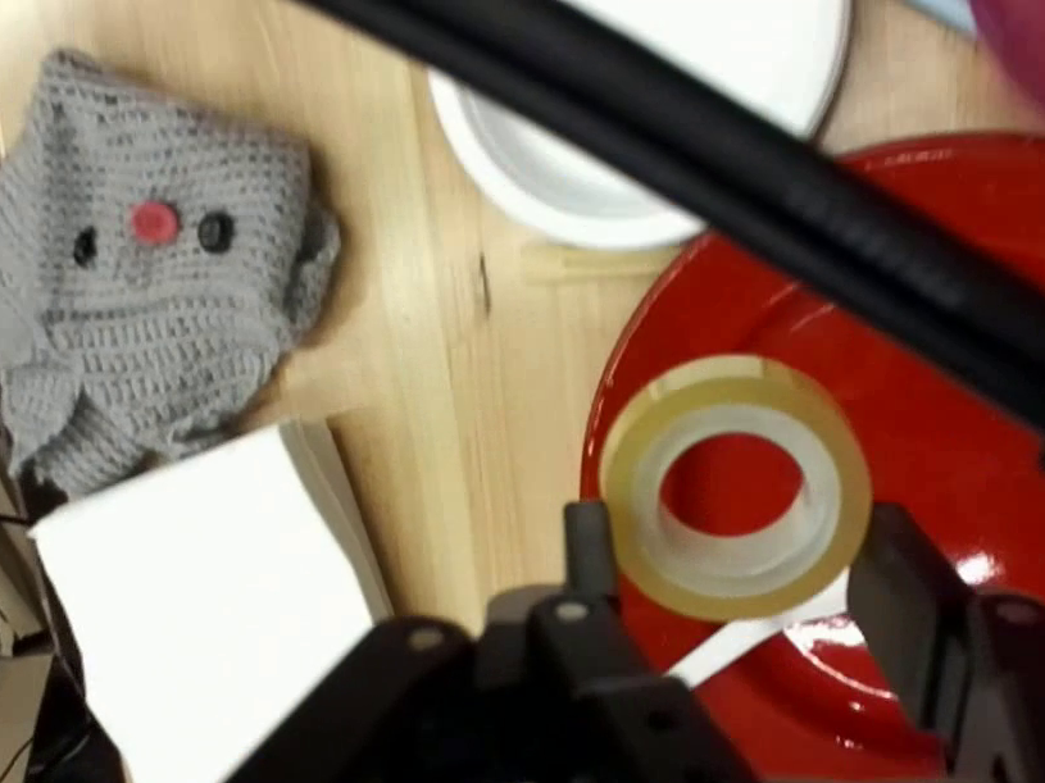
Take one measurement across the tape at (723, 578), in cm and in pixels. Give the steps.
Real size: about 5.0 cm
Opposite edges: (706, 358), (764, 616)
Size in pixels = sqrt((764 - 706)^2 + (616 - 358)^2) = 264 px
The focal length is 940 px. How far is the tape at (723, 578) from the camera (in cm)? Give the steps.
Depth = focal length * real size / size in pixels = 940 * 5.0 / 264 = 17.8 cm
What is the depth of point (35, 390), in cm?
45.7
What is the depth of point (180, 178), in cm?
40.4
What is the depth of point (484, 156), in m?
0.362
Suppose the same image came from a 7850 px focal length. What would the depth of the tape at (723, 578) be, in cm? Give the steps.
Depth = focal length * real size / size in pixels = 7850 * 5.0 / 264 = 148.7 cm
